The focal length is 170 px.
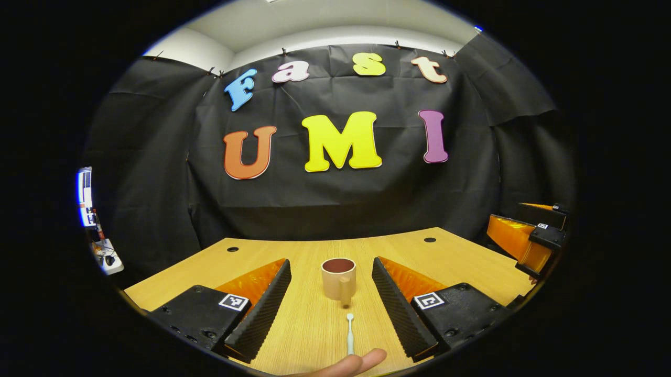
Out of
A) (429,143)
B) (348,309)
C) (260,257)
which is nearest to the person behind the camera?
(348,309)

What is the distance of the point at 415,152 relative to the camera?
683mm

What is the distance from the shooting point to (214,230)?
0.72 metres

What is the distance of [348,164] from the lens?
27.98 inches

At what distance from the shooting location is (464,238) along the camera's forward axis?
624mm

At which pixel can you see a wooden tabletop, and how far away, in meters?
(461, 256), 0.381 meters

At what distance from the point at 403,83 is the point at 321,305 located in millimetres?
1122

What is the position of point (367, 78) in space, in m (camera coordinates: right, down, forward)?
(0.185, -0.690, 0.689)

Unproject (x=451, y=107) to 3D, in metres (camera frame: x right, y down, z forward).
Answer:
(0.675, -0.552, 0.663)

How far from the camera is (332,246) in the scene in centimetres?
63.2

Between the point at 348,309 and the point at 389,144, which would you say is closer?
the point at 348,309

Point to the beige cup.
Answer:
(338,278)

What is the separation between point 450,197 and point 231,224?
1105mm

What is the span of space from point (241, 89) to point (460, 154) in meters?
1.27

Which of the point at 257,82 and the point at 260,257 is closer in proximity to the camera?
the point at 260,257

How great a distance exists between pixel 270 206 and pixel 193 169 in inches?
21.30

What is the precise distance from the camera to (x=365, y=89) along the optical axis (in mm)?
695

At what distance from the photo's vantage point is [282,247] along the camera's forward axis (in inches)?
24.51

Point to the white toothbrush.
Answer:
(350, 335)

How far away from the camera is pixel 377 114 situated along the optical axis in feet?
2.29
